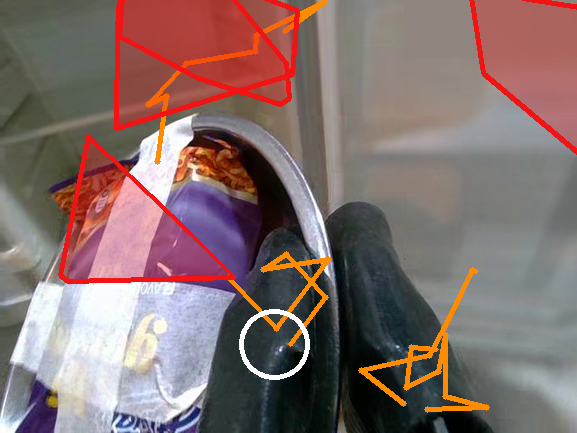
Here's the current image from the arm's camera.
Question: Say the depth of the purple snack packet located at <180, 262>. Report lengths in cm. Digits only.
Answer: 10.6

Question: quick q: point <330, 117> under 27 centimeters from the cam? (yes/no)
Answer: no

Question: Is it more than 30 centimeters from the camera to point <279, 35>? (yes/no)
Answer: yes

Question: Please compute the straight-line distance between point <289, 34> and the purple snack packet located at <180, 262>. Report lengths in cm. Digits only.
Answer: 40.9

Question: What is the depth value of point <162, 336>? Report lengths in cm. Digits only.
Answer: 9.8

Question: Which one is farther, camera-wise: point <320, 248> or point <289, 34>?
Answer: point <289, 34>

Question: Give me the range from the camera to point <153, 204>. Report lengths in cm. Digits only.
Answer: 12.2

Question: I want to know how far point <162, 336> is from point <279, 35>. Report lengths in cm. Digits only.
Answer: 44.9

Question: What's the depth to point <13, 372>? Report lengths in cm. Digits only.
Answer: 14.0

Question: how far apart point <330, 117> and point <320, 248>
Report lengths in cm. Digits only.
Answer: 37.0

